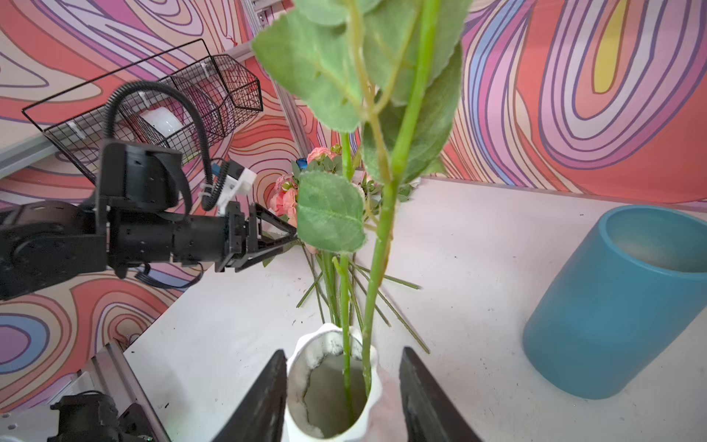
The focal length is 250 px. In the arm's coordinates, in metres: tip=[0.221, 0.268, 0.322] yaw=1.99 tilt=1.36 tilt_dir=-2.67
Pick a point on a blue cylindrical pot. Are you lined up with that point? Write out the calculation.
Blue cylindrical pot: pixel (620, 302)
Going straight down, the gripper lands: below the picture
Offset right in the picture ≈ 0.201 m
Offset up in the picture ≈ 0.077 m
Picture right, in the arm's axes = (cos(yaw), sin(yaw)) = (cos(1.99), sin(1.99)) = (-0.407, 0.913)
Picture up, in the arm's axes = (-sin(yaw), cos(yaw)) = (-0.913, -0.407)
Move = offset right × picture right + offset up × picture up = 0.201 × (-0.407, 0.913) + 0.077 × (-0.913, -0.407) = (-0.152, 0.152) m
Target = tip + move = (0.221, 0.268) + (-0.152, 0.152) = (0.069, 0.420) m
Length of the move = √((-0.152)² + 0.152²) = 0.215 m
Lined up (within 0.02 m)? 0.215 ≥ 0.02, so no
